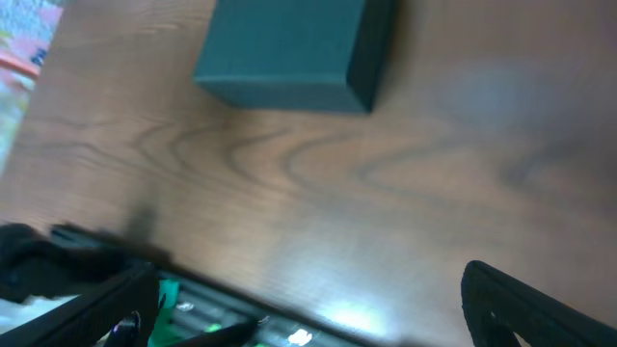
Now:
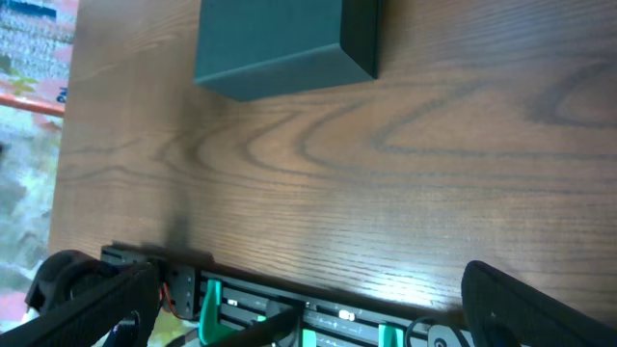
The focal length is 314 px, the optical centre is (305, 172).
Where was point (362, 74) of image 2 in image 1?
[357, 108]
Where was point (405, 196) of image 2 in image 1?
[377, 230]
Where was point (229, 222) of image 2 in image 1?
[198, 223]
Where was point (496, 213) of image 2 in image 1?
[457, 261]
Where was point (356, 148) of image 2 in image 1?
[339, 176]
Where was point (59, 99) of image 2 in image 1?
[34, 60]
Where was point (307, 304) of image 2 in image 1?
[265, 318]
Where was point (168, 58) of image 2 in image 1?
[166, 47]
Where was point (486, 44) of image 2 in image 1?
[473, 106]
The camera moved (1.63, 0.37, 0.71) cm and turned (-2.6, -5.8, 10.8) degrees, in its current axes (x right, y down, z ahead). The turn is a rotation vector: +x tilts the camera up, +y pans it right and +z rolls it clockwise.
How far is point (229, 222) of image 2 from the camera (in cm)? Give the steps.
Same point in image 1: (198, 223)
Lens distortion: small
Corrected for the turn = (198, 223) rotated by (2.6, 5.8, -10.8) degrees = (242, 223)
Disparity in x = 242 - 229 = 13 px
Pixels from centre = 242 - 305 = -63 px
Depth = (focal length * move right - pixels from centre * move ahead) / disparity = (314 * 1.63 - (-63) * 0.71) / 13 = (511.82 - (-44.73)) / 13 = 556.55 / 13 = 42.8 cm
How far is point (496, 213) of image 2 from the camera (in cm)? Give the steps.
Same point in image 1: (457, 261)
Lens distortion: small
Corrected for the turn = (457, 261) rotated by (2.6, 5.8, -10.8) degrees = (510, 216)
Disparity in x = 510 - 496 = 14 px
Pixels from centre = 510 - 305 = 205 px
Depth = (focal length * move right - pixels from centre * move ahead) / disparity = (314 * 1.63 - 205 * 0.71) / 14 = (511.82 - 145.55) / 14 = 366.27 / 14 = 26.2 cm
